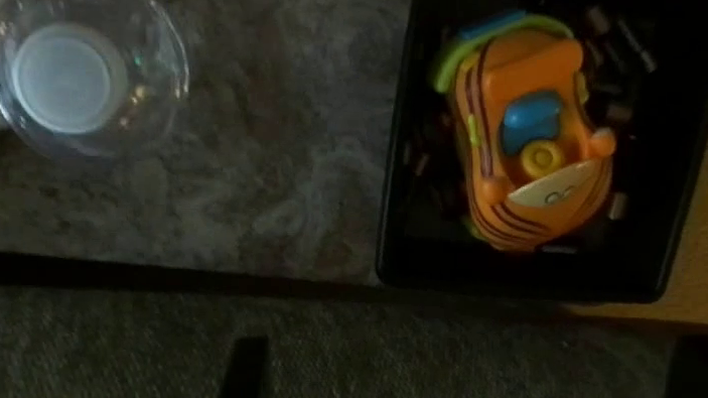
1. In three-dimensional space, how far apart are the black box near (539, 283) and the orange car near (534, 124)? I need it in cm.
around 9.8 centimetres
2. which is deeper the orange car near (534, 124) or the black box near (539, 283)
the black box
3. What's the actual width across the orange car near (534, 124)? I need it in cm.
around 6.3 centimetres
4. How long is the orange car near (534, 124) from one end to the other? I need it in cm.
around 11.4 centimetres
